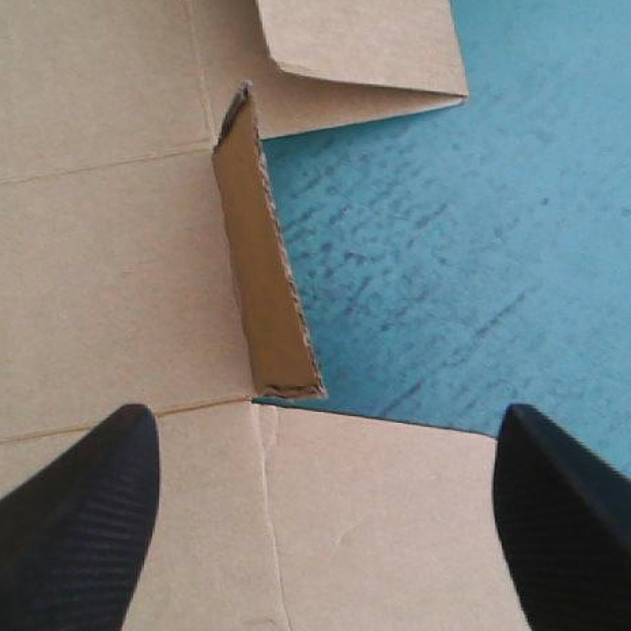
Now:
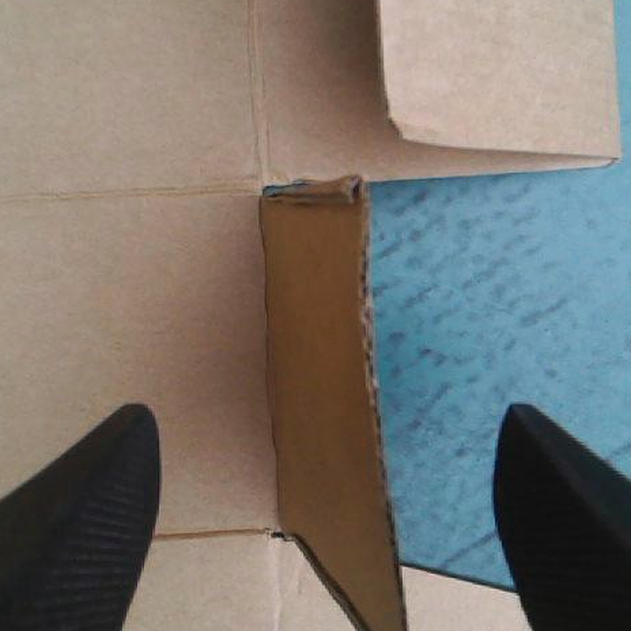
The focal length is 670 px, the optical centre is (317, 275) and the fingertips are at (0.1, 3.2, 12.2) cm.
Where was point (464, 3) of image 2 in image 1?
out of view
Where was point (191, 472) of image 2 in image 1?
[186, 361]
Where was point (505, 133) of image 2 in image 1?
[361, 72]
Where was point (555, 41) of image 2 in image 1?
[396, 11]
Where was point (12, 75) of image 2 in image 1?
[26, 88]
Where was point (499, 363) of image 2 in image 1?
[404, 257]
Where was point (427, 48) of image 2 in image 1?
[294, 15]
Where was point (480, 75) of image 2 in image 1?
[337, 33]
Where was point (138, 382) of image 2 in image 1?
[140, 299]
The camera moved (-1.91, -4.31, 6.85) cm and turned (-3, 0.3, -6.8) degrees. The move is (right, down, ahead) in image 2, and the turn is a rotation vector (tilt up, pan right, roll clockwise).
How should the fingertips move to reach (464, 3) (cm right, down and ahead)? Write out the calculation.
Match in image 1: out of view, so can't triangulate
Estimated depth ≈ 14.3 cm
Right of the camera = (x - centre x) · depth / focal length = (464 - 317) · 14.3 / 670 = 3.1 cm
Down from the camera = (y - centre y) · depth / focal length = (3 - 275) · 14.3 / 670 = -5.8 cm
From the fingertips = (right, down, depth) - fingertips = (3.1, -5.8, 14.3) - (0.1, 3.2, 12.2) = (3.0, -9.0, 2.1) cm
Between the fingers? no
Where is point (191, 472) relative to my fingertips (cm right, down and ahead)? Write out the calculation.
Match in image 1: (186, 361)
Lens distortion: small
Corrected for the turn = (186, 361) rotated by (3, -0.3, 6.8) degrees = (176, 309)
Shift in y = 309 - 472 = -163 px
Pixels from centre = 309 - 275 = 34 px
Depth = (focal length · move down - pixels from centre · move ahead) / shift = (670 · (-4.31) - 34 · 6.85) / (-163) = (-2887.7 - 232.9) / (-163) = -3120.6 / (-163) = 19.1 cm
Right of the camera = (x - centre x) · depth / focal length = (191 - 317) · 19.1 / 670 = -3.6 cm
Down from the camera = (y - centre y) · depth / focal length = (472 - 275) · 19.1 / 670 = 5.6 cm
From the fingertips = (right, down, depth) - fingertips = (-3.6, 5.6, 19.1) - (0.1, 3.2, 12.2) = (-3.7, 2.4, 6.9) cm
Between the fingers? no
